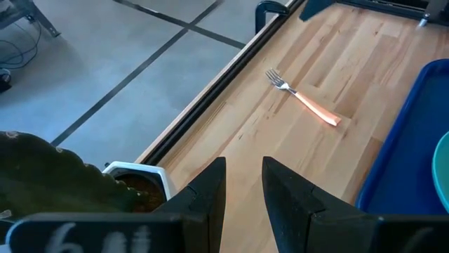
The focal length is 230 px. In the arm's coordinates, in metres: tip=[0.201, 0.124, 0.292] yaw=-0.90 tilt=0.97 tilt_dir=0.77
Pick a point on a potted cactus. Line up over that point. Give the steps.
Potted cactus: pixel (50, 183)
Where the gripper would land: (261, 252)
Gap right in the image ≈ -0.143 m
Gap up in the image ≈ 0.014 m
Image right, in the arm's axes = (cos(yaw), sin(yaw)) = (cos(-0.90), sin(-0.90)) = (0.622, -0.783)
Image up, in the arm's axes = (-sin(yaw), cos(yaw)) = (0.783, 0.622)
Move = gap right · image right + gap up · image up = -0.143 · (0.622, -0.783) + 0.014 · (0.783, 0.622) = (-0.078, 0.121) m
Goal = tip + move = (0.201, 0.124) + (-0.078, 0.121) = (0.123, 0.245) m
Length of the move = √((-0.078)² + 0.121²) = 0.144 m
Lined up before moving (within 0.02 m)? 0.144 ≥ 0.02, so no
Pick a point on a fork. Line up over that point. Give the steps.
Fork: pixel (325, 114)
Where the gripper would land: (261, 252)
Gap right in the image ≈ 0.153 m
Gap up in the image ≈ 0.246 m
Image right, in the arm's axes = (cos(yaw), sin(yaw)) = (cos(-0.90), sin(-0.90)) = (0.622, -0.783)
Image up, in the arm's axes = (-sin(yaw), cos(yaw)) = (0.783, 0.622)
Move = gap right · image right + gap up · image up = 0.153 · (0.622, -0.783) + 0.246 · (0.783, 0.622) = (0.288, 0.033) m
Goal = tip + move = (0.201, 0.124) + (0.288, 0.033) = (0.489, 0.157) m
Length of the move = √(0.288² + 0.033²) = 0.290 m
Lined up before moving (within 0.02 m)? 0.290 ≥ 0.02, so no
